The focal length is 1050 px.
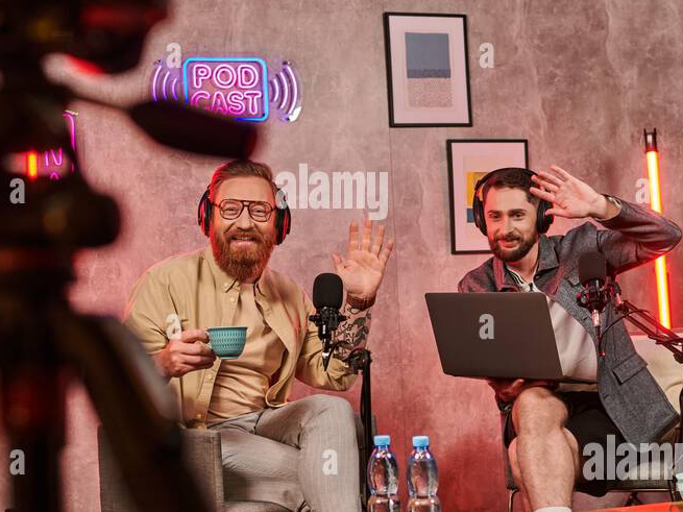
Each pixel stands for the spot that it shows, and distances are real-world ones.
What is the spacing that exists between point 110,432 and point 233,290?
3165 millimetres

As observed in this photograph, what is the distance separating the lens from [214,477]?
3.15m

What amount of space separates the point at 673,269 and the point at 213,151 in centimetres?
459

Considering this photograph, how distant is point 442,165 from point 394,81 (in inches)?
16.9

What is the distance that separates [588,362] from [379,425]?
1165mm

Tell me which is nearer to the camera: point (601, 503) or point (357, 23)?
point (601, 503)

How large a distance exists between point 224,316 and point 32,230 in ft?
10.3

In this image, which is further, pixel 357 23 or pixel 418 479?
pixel 357 23

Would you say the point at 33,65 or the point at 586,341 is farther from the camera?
the point at 586,341

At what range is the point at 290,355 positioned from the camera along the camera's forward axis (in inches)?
151

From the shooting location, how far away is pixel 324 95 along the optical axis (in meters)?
4.58

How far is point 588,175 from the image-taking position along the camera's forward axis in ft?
16.1

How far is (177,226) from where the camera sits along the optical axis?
4379 mm

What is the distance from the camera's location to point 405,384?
4.63 meters

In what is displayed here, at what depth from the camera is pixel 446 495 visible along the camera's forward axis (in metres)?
4.64

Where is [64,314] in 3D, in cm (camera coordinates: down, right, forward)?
(4, -19, 70)

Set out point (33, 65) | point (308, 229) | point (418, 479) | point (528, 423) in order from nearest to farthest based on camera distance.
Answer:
point (33, 65), point (418, 479), point (528, 423), point (308, 229)

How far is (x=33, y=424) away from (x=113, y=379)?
0.06 m

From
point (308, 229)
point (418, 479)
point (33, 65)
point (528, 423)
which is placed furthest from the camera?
point (308, 229)

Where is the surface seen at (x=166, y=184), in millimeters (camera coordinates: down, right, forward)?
(-302, -734, 4384)

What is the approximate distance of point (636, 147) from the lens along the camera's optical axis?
4991 mm

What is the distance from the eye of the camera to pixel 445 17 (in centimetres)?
476

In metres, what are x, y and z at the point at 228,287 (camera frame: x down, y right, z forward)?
(0.11, -0.41, 3.84)
